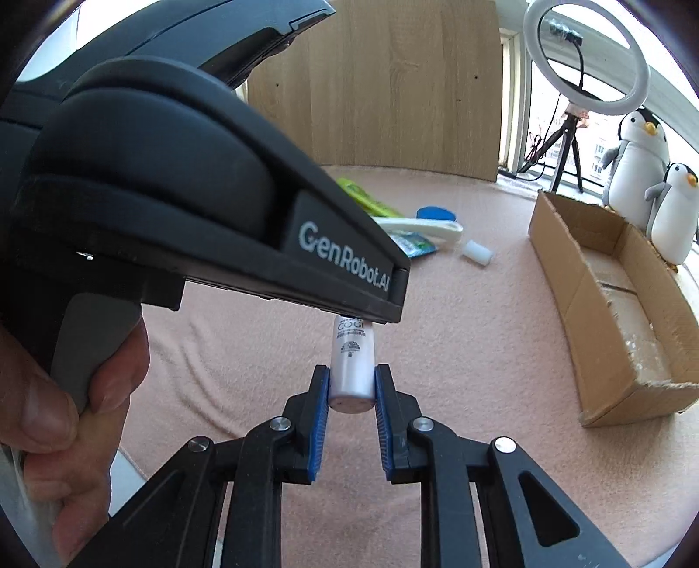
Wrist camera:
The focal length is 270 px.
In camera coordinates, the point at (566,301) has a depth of 7.0in.
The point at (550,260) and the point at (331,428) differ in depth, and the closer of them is the point at (331,428).
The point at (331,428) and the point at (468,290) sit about 6.5in from each other.
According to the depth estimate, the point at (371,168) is 18.9in from the camera.
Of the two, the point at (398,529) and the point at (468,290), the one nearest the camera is the point at (398,529).
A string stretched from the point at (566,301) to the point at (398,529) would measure 8.5in.
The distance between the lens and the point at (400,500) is 4.7in.
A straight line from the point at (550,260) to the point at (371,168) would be 15.0in long.
